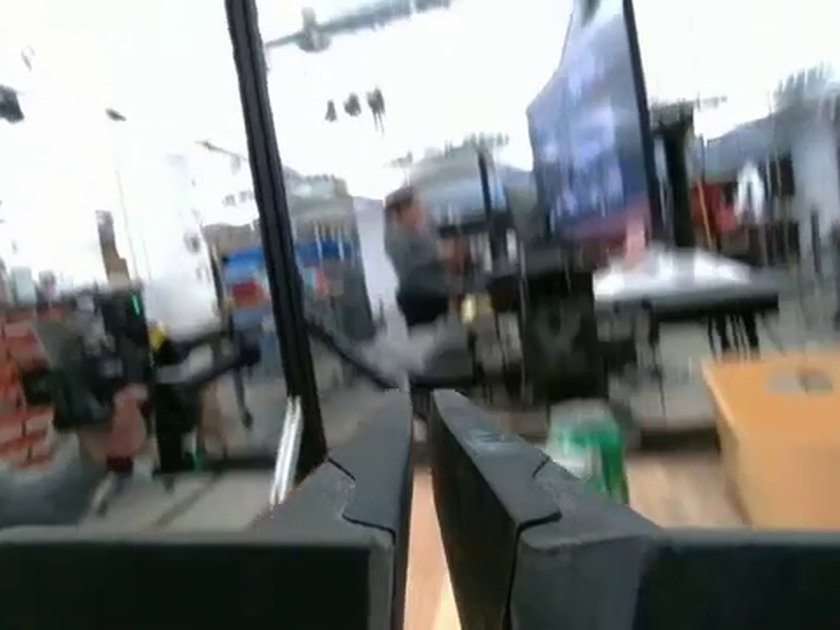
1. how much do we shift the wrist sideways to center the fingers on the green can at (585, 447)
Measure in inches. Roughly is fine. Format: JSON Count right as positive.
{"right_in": 7}
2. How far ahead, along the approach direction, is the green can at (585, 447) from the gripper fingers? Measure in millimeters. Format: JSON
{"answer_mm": 317}
